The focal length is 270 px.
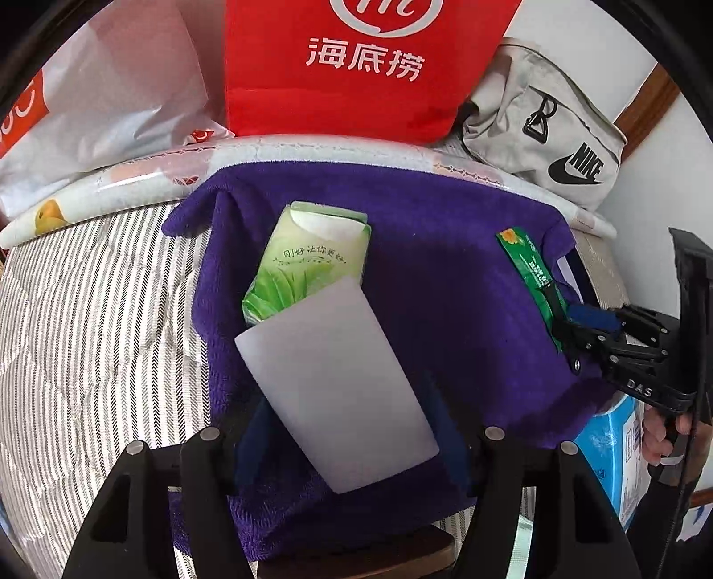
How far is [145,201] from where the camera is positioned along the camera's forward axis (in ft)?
0.47

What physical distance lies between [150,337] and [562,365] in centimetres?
31.4

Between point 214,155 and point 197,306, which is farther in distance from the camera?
point 214,155

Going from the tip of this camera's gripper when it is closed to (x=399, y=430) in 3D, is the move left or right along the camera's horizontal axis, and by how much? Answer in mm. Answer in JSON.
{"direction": "right", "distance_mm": 18}

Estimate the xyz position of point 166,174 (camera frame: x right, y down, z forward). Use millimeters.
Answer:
(-123, -90, 135)

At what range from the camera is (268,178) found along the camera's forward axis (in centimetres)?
14.7

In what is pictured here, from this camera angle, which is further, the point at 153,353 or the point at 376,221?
the point at 376,221

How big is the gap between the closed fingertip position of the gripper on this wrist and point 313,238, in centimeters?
7.5

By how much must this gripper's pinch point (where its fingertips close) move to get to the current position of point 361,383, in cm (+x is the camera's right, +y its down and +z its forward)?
(0.4, -0.9, -3.7)

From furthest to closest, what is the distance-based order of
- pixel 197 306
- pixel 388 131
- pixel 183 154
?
pixel 388 131
pixel 183 154
pixel 197 306

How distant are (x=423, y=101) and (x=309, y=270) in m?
0.20

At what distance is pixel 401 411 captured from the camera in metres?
0.10

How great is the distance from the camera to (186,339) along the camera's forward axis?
0.443 feet

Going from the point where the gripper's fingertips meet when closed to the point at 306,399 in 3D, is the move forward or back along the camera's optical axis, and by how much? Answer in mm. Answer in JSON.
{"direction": "back", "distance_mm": 38}

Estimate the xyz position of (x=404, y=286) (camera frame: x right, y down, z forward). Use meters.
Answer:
(0.034, -0.015, 0.177)

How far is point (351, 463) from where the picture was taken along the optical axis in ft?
0.31

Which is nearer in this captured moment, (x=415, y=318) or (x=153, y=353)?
(x=153, y=353)

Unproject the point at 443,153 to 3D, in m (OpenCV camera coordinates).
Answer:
(0.080, -0.137, 0.203)

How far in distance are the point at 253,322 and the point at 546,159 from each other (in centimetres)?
34.7

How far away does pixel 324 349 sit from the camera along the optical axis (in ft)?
0.31

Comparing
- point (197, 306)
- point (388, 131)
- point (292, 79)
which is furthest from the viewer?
point (388, 131)

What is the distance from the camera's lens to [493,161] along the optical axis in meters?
0.25

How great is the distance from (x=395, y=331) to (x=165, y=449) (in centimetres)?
13.4

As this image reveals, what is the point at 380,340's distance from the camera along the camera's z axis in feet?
0.31

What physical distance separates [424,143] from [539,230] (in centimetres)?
15.5

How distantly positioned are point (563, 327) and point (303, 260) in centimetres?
21.4

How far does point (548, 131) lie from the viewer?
7.88 inches
